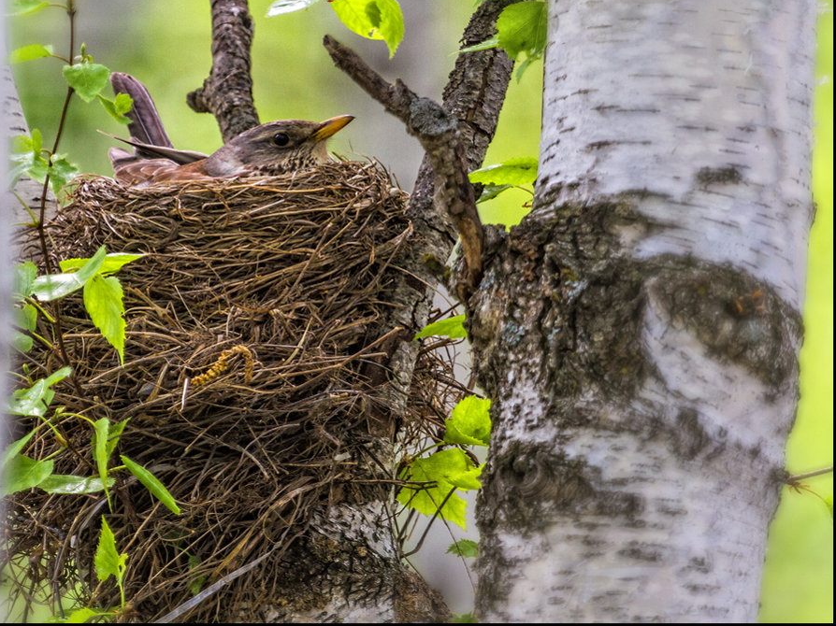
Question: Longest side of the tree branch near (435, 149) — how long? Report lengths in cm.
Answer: Around 13.6 cm.

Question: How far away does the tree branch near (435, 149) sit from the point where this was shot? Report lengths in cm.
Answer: Around 66.2 cm.

